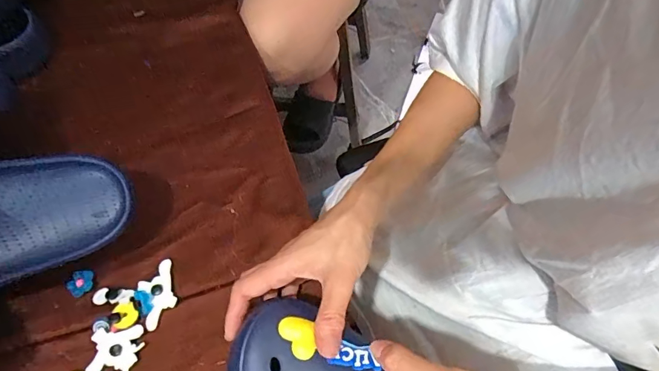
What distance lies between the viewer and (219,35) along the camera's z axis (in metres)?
0.557

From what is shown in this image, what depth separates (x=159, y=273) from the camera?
410 millimetres

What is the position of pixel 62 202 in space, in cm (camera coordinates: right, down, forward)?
(-23.6, 1.5, 37.4)

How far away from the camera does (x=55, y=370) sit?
38.0 centimetres

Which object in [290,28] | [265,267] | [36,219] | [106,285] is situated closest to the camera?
[265,267]

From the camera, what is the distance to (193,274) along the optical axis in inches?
16.36

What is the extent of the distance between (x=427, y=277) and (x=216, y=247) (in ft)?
0.734

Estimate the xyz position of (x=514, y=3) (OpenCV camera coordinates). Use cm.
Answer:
(14.0, -13.8, 32.1)

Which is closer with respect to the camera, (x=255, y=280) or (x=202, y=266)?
(x=255, y=280)

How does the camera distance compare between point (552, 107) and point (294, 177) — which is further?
point (294, 177)

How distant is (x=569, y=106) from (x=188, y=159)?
1.215ft

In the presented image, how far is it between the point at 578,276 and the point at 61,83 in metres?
0.597

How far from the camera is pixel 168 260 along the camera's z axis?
16.43 inches

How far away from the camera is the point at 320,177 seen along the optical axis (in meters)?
1.232

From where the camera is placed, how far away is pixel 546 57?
295mm

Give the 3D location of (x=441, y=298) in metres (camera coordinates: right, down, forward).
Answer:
(0.117, 0.117, 0.441)

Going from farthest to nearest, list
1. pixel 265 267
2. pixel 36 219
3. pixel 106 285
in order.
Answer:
pixel 106 285
pixel 36 219
pixel 265 267

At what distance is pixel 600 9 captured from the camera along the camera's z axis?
0.240 metres

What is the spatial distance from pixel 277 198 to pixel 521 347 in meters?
0.278

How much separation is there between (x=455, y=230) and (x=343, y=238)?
17.8cm

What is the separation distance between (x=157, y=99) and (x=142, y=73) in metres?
0.043

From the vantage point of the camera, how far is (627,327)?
0.273m

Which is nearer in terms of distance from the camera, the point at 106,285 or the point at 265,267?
the point at 265,267
